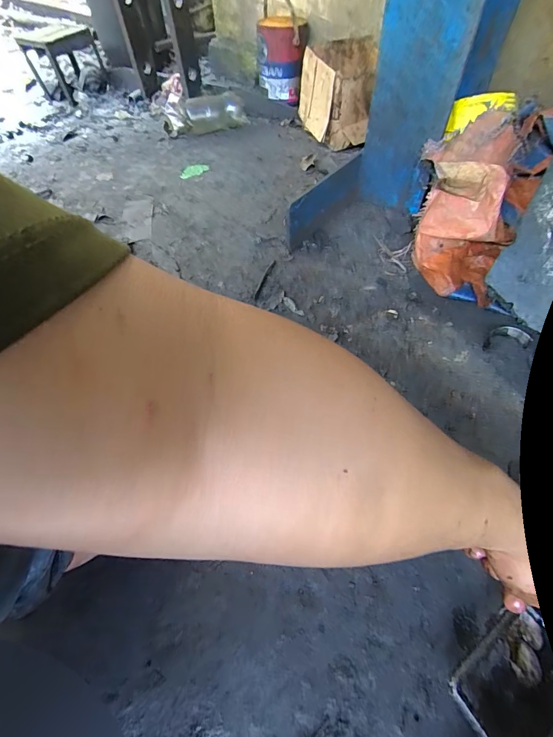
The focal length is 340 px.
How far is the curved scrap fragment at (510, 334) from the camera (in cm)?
60.8
